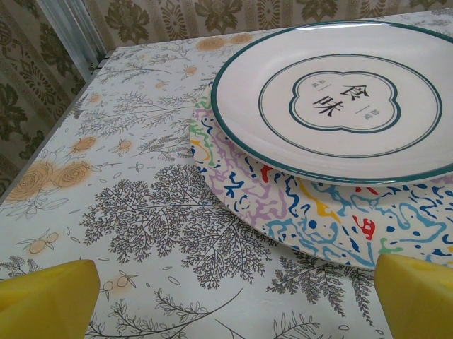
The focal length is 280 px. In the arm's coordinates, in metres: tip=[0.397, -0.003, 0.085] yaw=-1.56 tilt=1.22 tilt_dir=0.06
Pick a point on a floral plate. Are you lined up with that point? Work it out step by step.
Floral plate: at (338, 224)
Spot straight below the gripper: (252, 325)
Gap right in the image ~ 0.053 m
Gap up in the image ~ 0.045 m
Image right, in the arm's axes = (cos(yaw), sin(yaw)) = (cos(-1.56), sin(-1.56)) = (0.011, -1.000)
Image up, in the arm's axes = (-sin(yaw), cos(yaw)) = (1.000, 0.011)
Move = gap right * image right + gap up * image up = 0.053 * (0.011, -1.000) + 0.045 * (1.000, 0.011) = (0.046, -0.053) m
Goal = tip + move = (0.397, -0.003) + (0.046, -0.053) = (0.443, -0.056) m
Length of the move = sqrt(0.046**2 + (-0.053)**2) = 0.070 m
Lined up (within 0.02 m)? 0.070 >= 0.02, so no
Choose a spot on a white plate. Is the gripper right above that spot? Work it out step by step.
White plate: at (340, 102)
Spot straight below the gripper: (252, 325)
Gap right in the image ~ 0.082 m
Gap up in the image ~ 0.147 m
Image right, in the arm's axes = (cos(yaw), sin(yaw)) = (cos(-1.56), sin(-1.56)) = (0.011, -1.000)
Image up, in the arm's axes = (-sin(yaw), cos(yaw)) = (1.000, 0.011)
Move = gap right * image right + gap up * image up = 0.082 * (0.011, -1.000) + 0.147 * (1.000, 0.011) = (0.148, -0.080) m
Goal = tip + move = (0.397, -0.003) + (0.148, -0.080) = (0.545, -0.083) m
Length of the move = sqrt(0.148**2 + (-0.080)**2) = 0.168 m
Lined up (within 0.02 m)? 0.168 >= 0.02, so no
